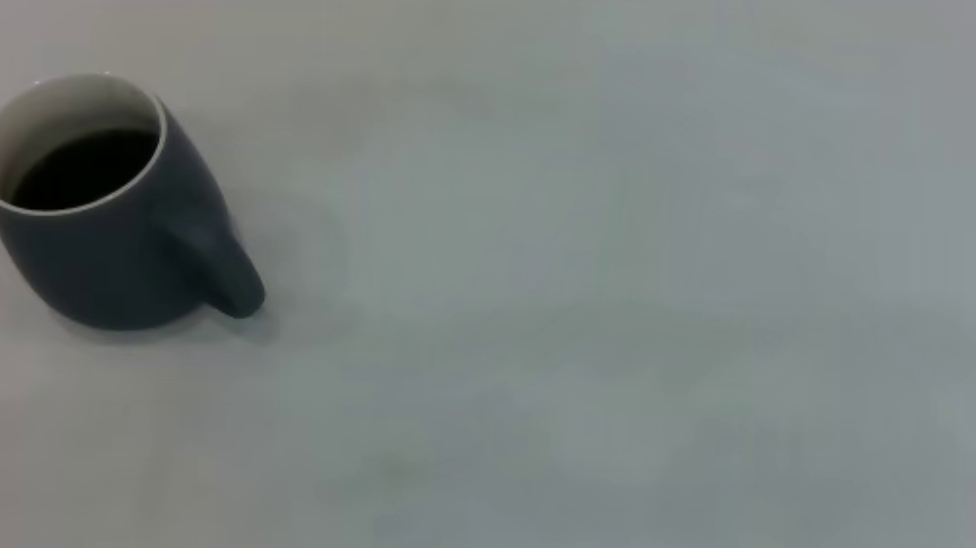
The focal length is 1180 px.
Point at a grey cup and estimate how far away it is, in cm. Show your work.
Location: (104, 222)
Endpoints: (43, 81), (164, 323)
Span in the image = sqrt((164 - 43)^2 + (323 - 81)^2) = 271 px
True span: about 11.5 cm
Depth = focal length * true span / span in the image = 1180 * 11.5 / 271 = 50.1 cm
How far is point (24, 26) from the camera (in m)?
0.65
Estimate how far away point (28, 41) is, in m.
0.64
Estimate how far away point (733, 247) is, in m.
0.58
